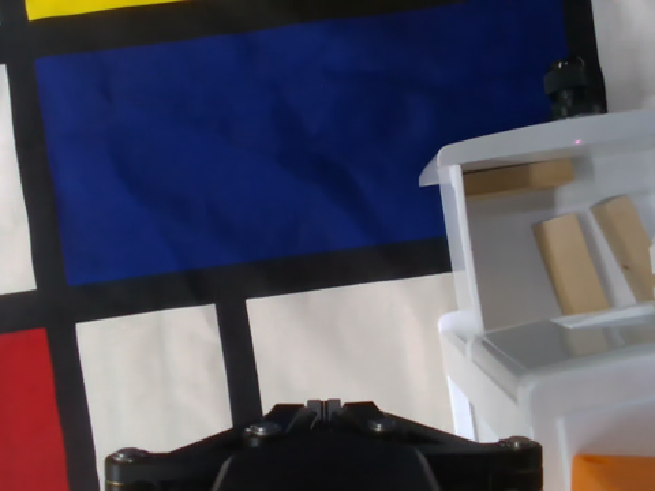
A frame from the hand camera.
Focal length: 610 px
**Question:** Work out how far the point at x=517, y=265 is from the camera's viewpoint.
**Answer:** approx. 16.4 in

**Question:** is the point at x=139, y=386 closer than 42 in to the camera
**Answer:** yep

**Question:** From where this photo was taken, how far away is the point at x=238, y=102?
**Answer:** approx. 16.7 in

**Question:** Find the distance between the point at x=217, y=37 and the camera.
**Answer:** approx. 16.7 in

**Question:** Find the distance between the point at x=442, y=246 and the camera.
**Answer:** approx. 16.7 in

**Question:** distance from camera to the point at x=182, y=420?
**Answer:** approx. 16.8 in

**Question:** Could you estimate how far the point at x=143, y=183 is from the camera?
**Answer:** approx. 16.8 in

